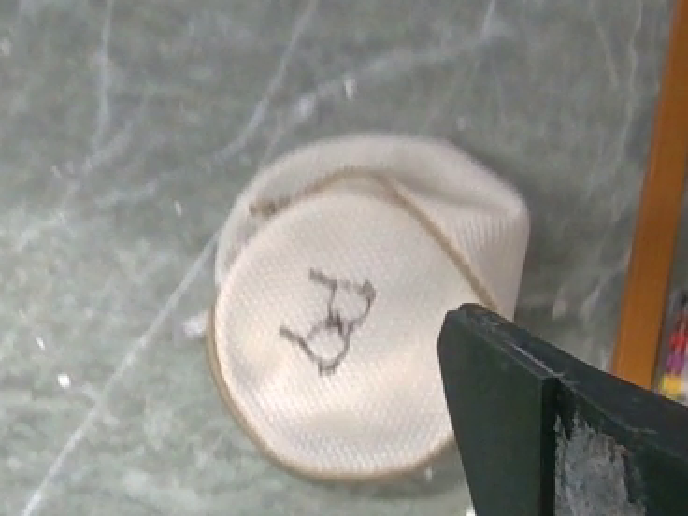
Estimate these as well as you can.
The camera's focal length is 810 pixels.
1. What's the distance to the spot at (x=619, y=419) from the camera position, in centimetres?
Roughly 9 centimetres
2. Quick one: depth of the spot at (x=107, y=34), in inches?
Roughly 23 inches
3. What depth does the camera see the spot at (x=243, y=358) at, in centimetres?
Roughly 47 centimetres
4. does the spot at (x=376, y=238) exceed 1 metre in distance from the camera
Nope
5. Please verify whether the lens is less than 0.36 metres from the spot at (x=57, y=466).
Nope
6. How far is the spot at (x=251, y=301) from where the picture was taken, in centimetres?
Roughly 47 centimetres
